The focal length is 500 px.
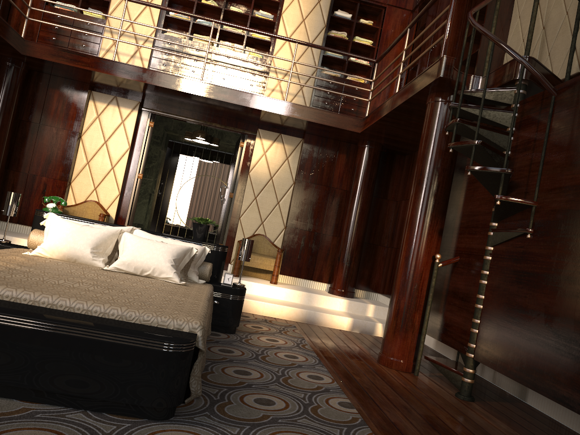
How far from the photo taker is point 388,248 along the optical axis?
21.2ft

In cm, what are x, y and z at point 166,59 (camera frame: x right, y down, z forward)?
(-157, -201, 636)

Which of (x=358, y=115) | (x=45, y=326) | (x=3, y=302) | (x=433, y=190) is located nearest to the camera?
(x=45, y=326)

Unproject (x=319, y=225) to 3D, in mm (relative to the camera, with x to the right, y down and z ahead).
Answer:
(372, 98, 6410)

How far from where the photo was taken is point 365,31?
275 inches

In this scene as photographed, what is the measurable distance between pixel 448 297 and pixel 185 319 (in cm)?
236

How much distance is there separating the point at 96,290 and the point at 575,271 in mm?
2426

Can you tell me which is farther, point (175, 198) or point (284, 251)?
point (175, 198)

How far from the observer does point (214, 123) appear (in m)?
6.47

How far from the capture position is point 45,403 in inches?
76.2

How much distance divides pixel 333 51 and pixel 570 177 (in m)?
3.67

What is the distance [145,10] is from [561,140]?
17.1ft

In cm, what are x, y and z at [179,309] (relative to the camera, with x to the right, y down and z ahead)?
(-54, 45, 243)

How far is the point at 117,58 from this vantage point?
245 inches

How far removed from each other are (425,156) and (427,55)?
8.14ft

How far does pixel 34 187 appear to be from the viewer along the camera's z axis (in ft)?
19.6

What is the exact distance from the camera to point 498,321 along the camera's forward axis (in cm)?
317

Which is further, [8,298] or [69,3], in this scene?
[69,3]

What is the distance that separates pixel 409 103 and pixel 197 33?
11.7 feet

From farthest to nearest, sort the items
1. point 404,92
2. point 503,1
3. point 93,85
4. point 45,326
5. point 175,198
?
point 175,198, point 93,85, point 503,1, point 404,92, point 45,326

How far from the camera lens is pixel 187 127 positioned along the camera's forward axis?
7894 mm

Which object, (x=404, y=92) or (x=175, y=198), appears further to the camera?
(x=175, y=198)

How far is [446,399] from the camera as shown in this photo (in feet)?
10.7
